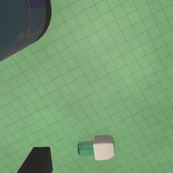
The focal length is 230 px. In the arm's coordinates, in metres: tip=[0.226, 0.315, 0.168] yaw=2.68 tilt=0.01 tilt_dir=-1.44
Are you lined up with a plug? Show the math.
Plug: at (97, 147)
Where the gripper would land: (115, 88)
Offset right in the image ≈ -0.016 m
Offset up in the image ≈ -0.051 m
Image right, in the arm's axes = (cos(yaw), sin(yaw)) = (cos(2.68), sin(2.68)) = (-0.895, 0.445)
Image up, in the arm's axes = (-sin(yaw), cos(yaw)) = (-0.445, -0.895)
Move = offset right * image right + offset up * image up = -0.016 * (-0.895, 0.445) + (-0.051) * (-0.445, -0.895) = (0.037, 0.039) m
Target = tip + move = (0.226, 0.315) + (0.037, 0.039) = (0.263, 0.354) m
Distance to move = sqrt(0.037^2 + 0.039^2) = 0.054 m
Lined up (within 0.02 m)? 0.054 >= 0.02, so no
